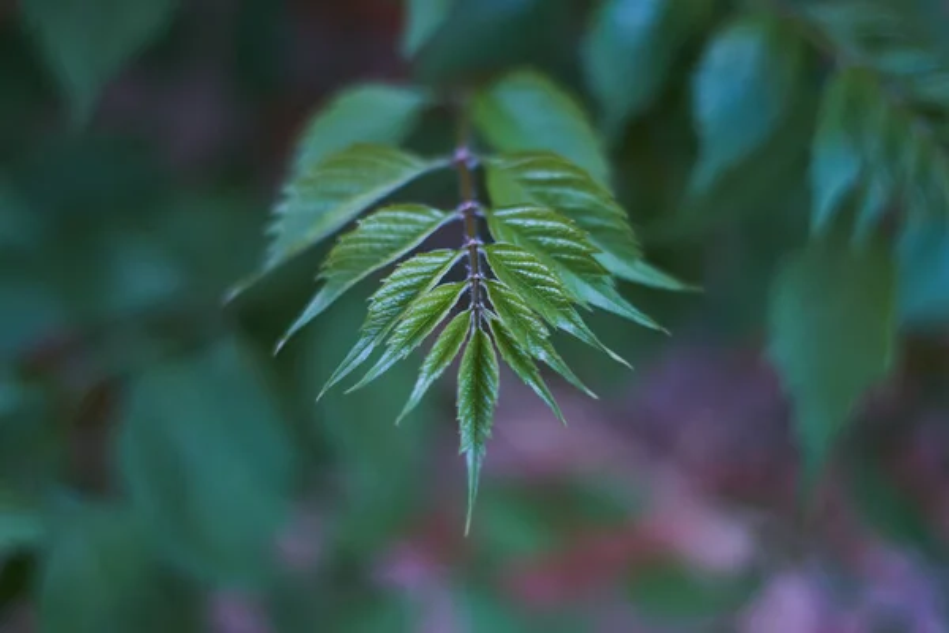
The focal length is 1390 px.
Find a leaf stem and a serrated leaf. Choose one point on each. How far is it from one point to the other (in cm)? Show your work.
Leaf stem: at (468, 203), depth ≈ 31.8 cm
Serrated leaf: at (832, 336), depth ≈ 40.9 cm
Gap in the image plane ≈ 11.1 cm
Depth gap = 40.9 − 31.8 = 9.1 cm
Straight-line distance = √(gap in the image plane² + depth gap²) = √(11.1² + 9.1²) = 14.4 cm
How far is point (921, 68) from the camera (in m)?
0.387
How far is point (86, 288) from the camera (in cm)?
54.3
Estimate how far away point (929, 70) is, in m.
0.386
